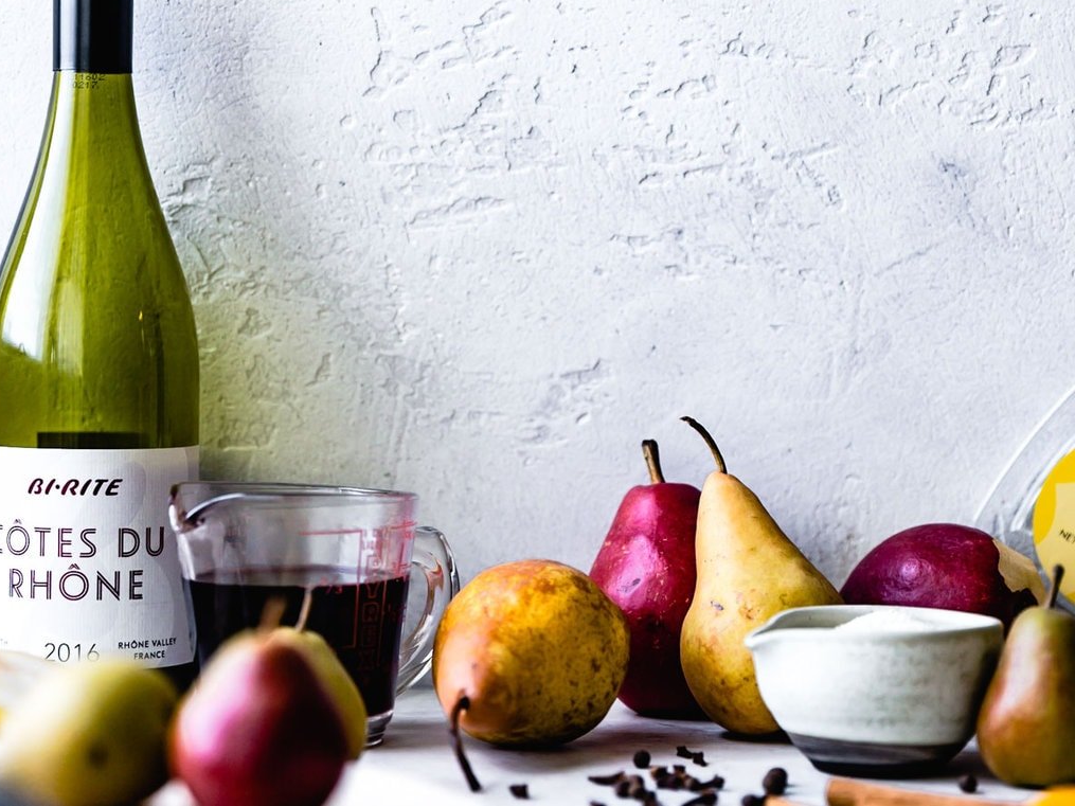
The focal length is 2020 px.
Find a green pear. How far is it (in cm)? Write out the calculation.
Position in the image: (738, 595)
Opposite edges: (708, 433), (733, 730)
Apparent size = sqrt((733 - 708)**2 + (730 - 433)**2) = 298 px
Actual size ~ 10.4 cm
Distance = focal length * actual size / apparent size = 2020 * 10.4 / 298 = 70.5 cm
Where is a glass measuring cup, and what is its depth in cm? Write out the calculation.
Position in the image: (320, 566)
Opposite edges: (171, 513), (437, 622)
Apparent size = sqrt((437 - 171)**2 + (622 - 513)**2) = 287 px
Actual size ~ 9.7 cm
Distance = focal length * actual size / apparent size = 2020 * 9.7 / 287 = 68.3 cm
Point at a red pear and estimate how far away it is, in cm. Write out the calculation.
Position in the image: (654, 588)
Opposite edges: (650, 441), (656, 715)
Apparent size = sqrt((656 - 650)**2 + (715 - 441)**2) = 274 px
Actual size ~ 10.1 cm
Distance = focal length * actual size / apparent size = 2020 * 10.1 / 274 = 74.5 cm
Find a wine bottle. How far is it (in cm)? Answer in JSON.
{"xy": [85, 354], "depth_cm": 75.1}
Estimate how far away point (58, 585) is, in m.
0.710
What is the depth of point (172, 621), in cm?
73.0
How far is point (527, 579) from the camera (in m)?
0.688
